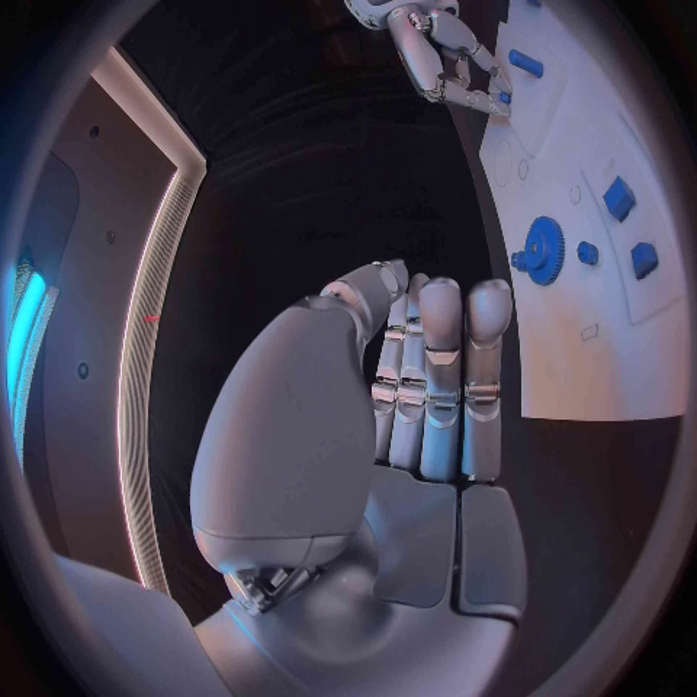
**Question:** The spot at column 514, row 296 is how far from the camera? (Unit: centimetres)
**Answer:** 22.2 cm

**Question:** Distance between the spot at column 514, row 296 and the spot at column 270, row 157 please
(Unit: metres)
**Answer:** 1.263 m

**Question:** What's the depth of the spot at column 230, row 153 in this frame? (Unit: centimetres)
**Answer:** 102.8 cm

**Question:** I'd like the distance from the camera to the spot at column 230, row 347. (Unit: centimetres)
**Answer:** 78.1 cm

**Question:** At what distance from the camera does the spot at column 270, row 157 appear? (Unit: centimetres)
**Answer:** 87.7 cm

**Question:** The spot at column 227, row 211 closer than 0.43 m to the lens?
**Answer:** No

